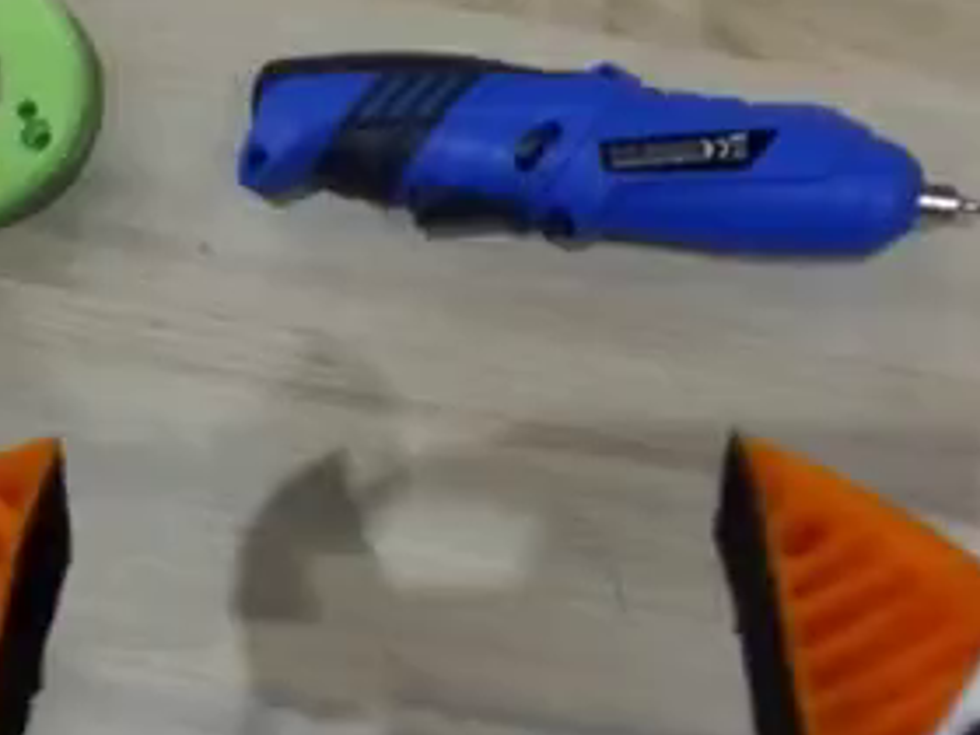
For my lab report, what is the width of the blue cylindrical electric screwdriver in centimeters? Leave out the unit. 4.9
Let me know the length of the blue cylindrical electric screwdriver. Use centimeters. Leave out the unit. 19.8
